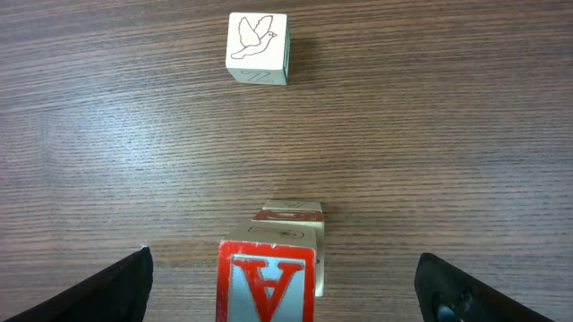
Prompt: Looking at the image, how far left or right of the fingertips is the red-faced cube at (267, 249)? Use inches.
Response: 0.2 inches to the left

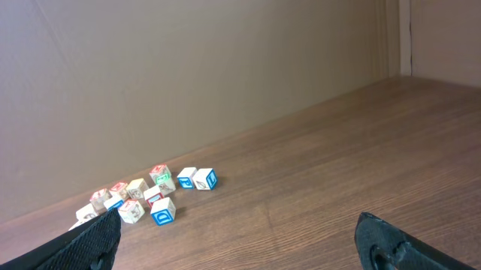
Prompt: Looking at the image, how far left or right of the fingertips is the blue-edged cube at (162, 212)? Use inches.
Response: 5.0 inches to the left

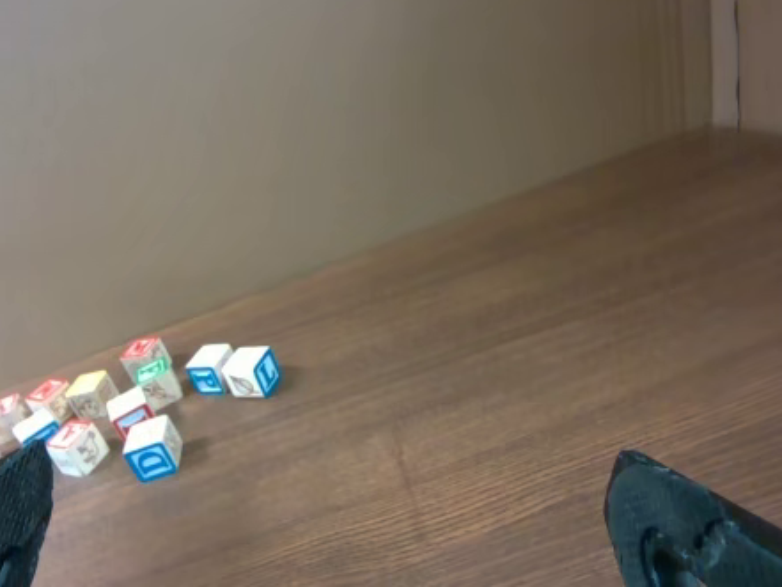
Prompt: Looking at the image, how far left or right of the fingertips is the blue-edged cube at (151, 451)? Use inches.
Response: 5.0 inches to the left

